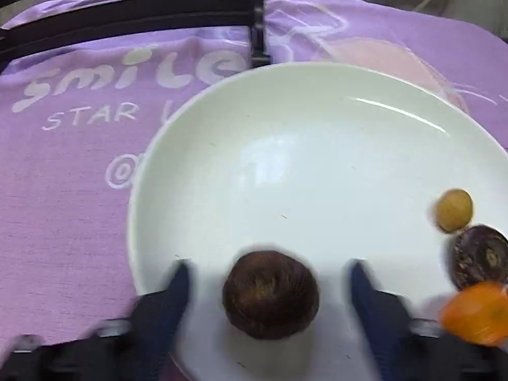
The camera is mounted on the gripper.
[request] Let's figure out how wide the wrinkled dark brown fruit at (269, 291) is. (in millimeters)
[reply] About 41 millimeters, judging by the image.
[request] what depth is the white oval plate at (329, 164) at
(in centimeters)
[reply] It's about 20.7 centimeters away.
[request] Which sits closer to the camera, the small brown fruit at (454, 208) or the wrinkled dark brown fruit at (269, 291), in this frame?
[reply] The wrinkled dark brown fruit is closest.
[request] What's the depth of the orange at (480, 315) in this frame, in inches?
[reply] About 3.8 inches from the camera.
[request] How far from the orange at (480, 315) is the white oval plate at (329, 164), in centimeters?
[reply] approx 13.6 centimeters
